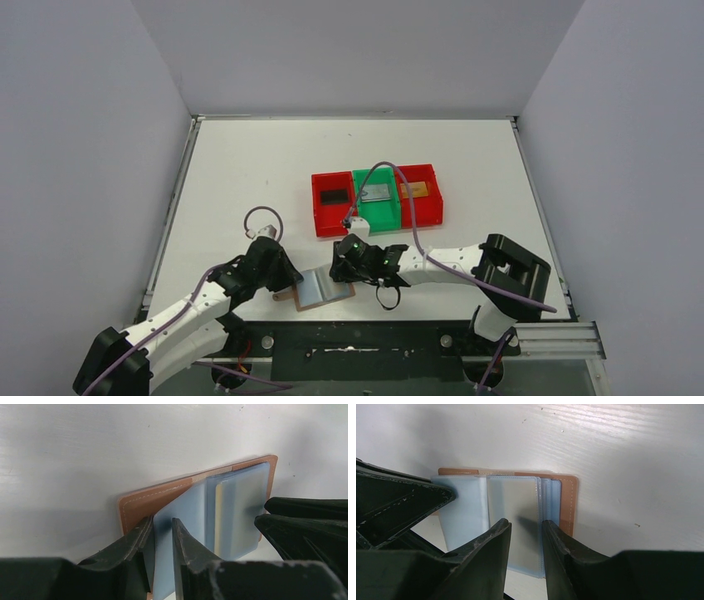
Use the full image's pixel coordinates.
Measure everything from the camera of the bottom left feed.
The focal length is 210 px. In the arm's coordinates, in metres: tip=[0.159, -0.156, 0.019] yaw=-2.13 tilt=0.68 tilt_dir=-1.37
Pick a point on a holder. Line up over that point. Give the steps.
Holder: pixel (162, 529)
Going straight down, the gripper lands at: (162, 520)
Offset right in the image ≈ -0.001 m
Offset up in the image ≈ -0.006 m
Image right, in the arm's axes = (cos(yaw), sin(yaw)) = (cos(-2.13), sin(-2.13)) = (-0.531, -0.848)
Image up, in the arm's axes = (-sin(yaw), cos(yaw)) = (0.848, -0.531)
Move = offset right · image right + offset up · image up = -0.001 · (-0.531, -0.848) + (-0.006) · (0.848, -0.531) = (-0.005, 0.004) m
Goal = tip + move = (0.159, -0.156) + (-0.005, 0.004) = (0.154, -0.152) m
Length of the move = √((-0.005)² + 0.004²) = 0.006 m
Lined up already (within 0.02 m)? 0.006 < 0.02, so yes
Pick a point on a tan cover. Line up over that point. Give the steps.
Tan cover: pixel (154, 500)
Going straight down, the gripper lands at: (162, 520)
Offset right in the image ≈ -0.001 m
Offset up in the image ≈ 0.013 m
Image right, in the arm's axes = (cos(yaw), sin(yaw)) = (cos(-2.13), sin(-2.13)) = (-0.531, -0.848)
Image up, in the arm's axes = (-sin(yaw), cos(yaw)) = (0.848, -0.531)
Move = offset right · image right + offset up · image up = -0.001 · (-0.531, -0.848) + 0.013 · (0.848, -0.531) = (0.012, -0.006) m
Goal = tip + move = (0.159, -0.156) + (0.012, -0.006) = (0.171, -0.162) m
Length of the move = √(0.012² + (-0.006)²) = 0.013 m
Lined up already (within 0.02 m)? 0.013 < 0.02, so yes
